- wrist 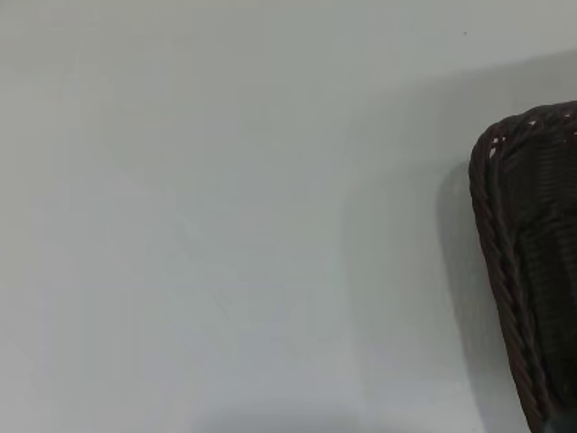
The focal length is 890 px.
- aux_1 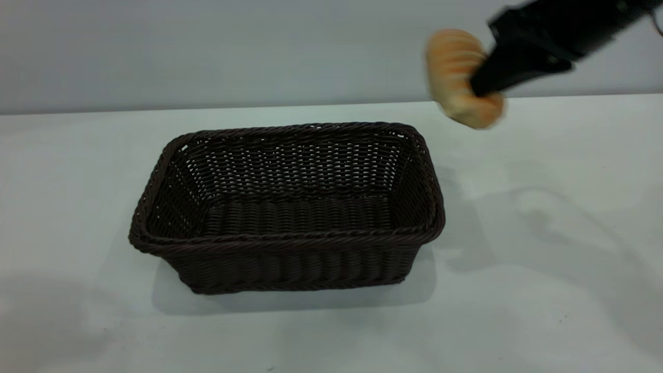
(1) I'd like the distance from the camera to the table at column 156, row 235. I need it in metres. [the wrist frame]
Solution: Approximately 0.604 m.
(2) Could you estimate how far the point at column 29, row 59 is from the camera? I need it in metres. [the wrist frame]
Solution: Approximately 0.646 m.
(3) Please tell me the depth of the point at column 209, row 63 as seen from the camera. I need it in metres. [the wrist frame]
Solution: Approximately 0.636 m.
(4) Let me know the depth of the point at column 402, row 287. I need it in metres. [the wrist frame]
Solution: Approximately 0.582 m.
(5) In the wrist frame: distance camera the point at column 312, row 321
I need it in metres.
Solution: Approximately 0.580 m.
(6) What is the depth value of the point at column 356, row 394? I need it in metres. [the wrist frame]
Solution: Approximately 0.564 m.
